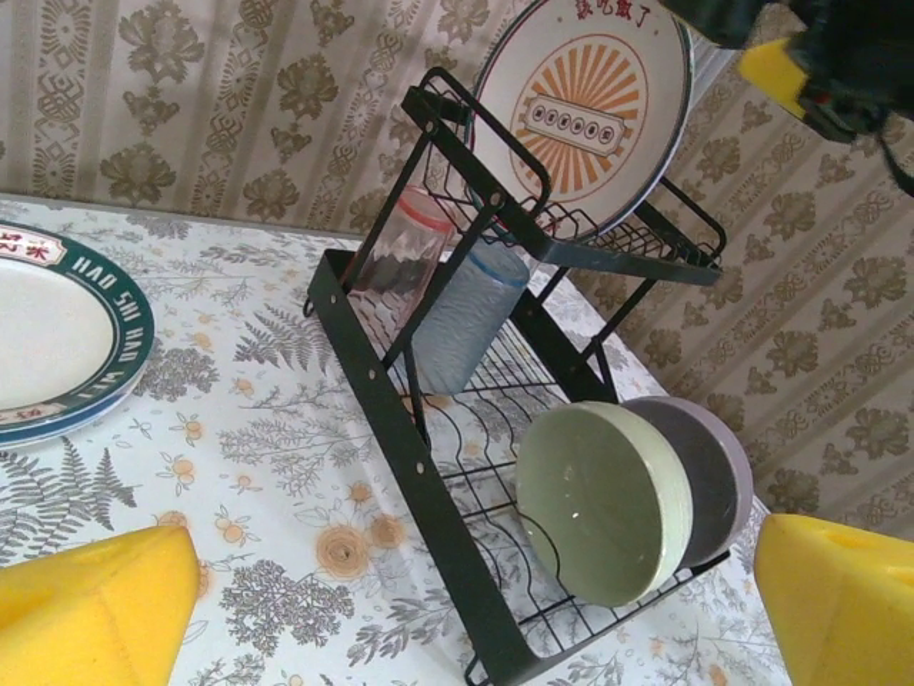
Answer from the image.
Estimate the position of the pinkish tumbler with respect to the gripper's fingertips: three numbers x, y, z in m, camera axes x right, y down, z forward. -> (-0.057, -0.112, 0.409)
